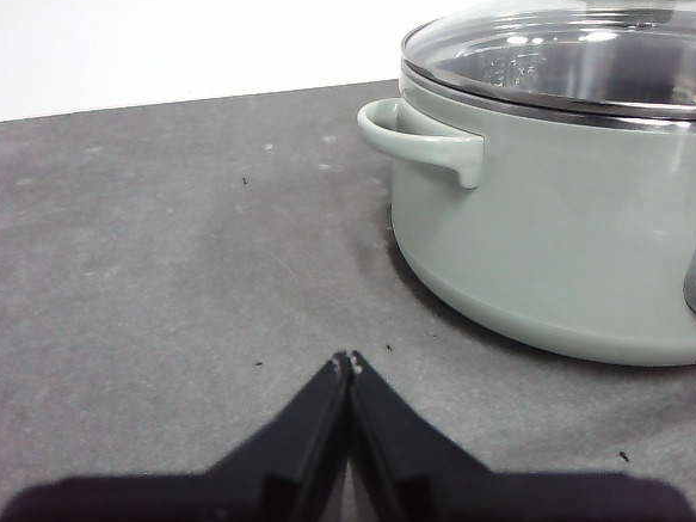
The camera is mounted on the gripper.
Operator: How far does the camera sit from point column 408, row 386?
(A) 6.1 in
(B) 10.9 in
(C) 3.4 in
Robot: (B)
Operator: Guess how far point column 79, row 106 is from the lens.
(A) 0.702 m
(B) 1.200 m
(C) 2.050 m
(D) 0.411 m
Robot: (A)
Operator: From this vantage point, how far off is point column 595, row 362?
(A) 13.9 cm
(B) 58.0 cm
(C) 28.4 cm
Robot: (C)
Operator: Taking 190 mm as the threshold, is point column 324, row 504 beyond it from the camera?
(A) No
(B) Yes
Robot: (A)
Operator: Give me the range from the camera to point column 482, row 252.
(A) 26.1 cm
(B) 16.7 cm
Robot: (A)
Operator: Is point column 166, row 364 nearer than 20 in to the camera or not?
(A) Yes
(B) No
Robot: (A)
